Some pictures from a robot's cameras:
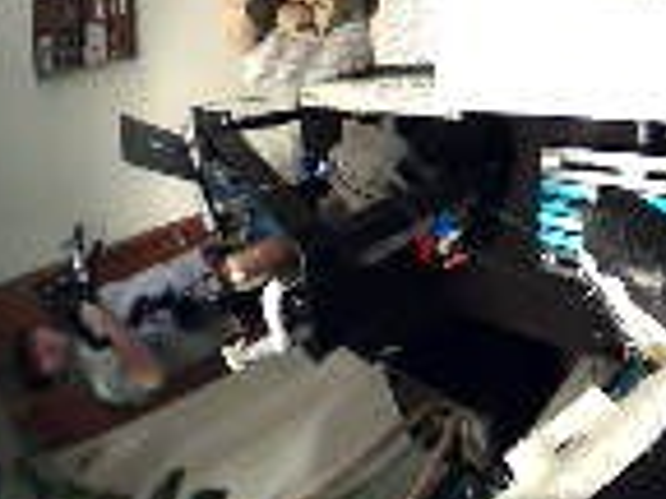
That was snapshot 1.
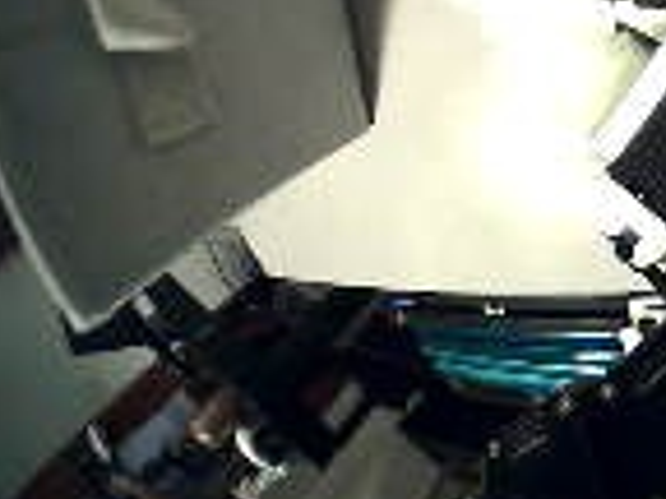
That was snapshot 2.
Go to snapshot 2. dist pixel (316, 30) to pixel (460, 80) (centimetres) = 6.9
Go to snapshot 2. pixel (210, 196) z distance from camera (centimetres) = 13.5
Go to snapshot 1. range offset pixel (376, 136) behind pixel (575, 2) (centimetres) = 95.9
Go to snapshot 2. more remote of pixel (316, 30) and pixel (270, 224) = pixel (270, 224)
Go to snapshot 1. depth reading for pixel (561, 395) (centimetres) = 100.4
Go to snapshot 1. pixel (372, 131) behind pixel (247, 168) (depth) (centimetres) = 15.8
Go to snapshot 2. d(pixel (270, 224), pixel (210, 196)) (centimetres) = 21.8
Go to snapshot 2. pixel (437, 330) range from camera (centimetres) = 36.0
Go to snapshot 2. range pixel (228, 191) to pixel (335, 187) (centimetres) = 11.5
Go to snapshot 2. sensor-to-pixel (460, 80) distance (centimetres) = 13.4
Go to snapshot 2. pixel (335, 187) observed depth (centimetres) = 24.5
